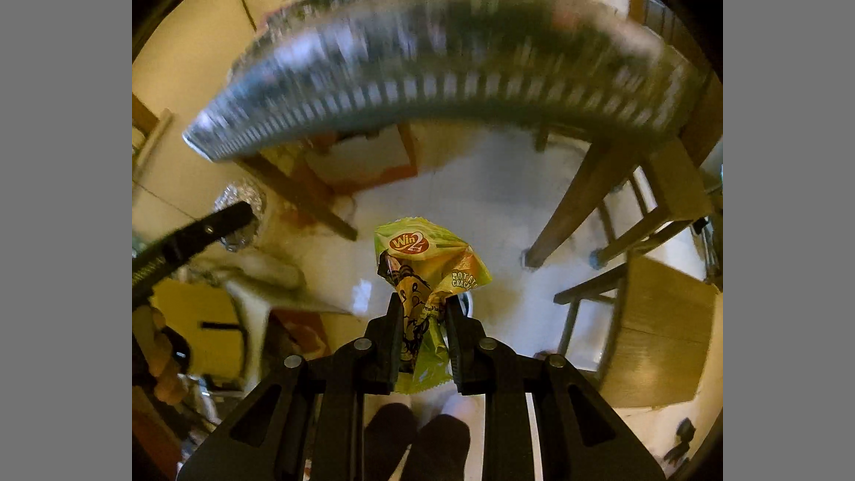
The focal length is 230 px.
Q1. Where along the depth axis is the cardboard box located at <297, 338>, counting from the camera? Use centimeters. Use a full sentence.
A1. The camera depth at the cardboard box located at <297, 338> is 61.0 cm.

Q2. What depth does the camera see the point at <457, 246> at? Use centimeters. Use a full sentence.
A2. The point at <457, 246> lies at roughly 10.8 cm from the camera.

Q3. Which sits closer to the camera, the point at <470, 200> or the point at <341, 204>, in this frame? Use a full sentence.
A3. From the camera's viewpoint, the closer of the point at <470, 200> and the point at <341, 204> is the point at <470, 200>.

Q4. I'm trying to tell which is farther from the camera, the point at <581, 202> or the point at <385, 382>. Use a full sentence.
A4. Seen from the camera, of the point at <581, 202> and the point at <385, 382> the further one is the point at <581, 202>.

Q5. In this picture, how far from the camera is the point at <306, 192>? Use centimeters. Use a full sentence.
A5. Judging by eye, the point at <306, 192> is 60.2 cm from the camera.

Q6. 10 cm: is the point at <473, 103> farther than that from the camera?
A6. yes

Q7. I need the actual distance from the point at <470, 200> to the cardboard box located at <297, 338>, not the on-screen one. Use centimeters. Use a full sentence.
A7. The segment joining the point at <470, 200> and the cardboard box located at <297, 338> has a length of 76.7 cm.

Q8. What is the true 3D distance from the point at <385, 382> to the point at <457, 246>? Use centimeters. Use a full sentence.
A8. The actual distance between the point at <385, 382> and the point at <457, 246> is close to 6.9 cm.

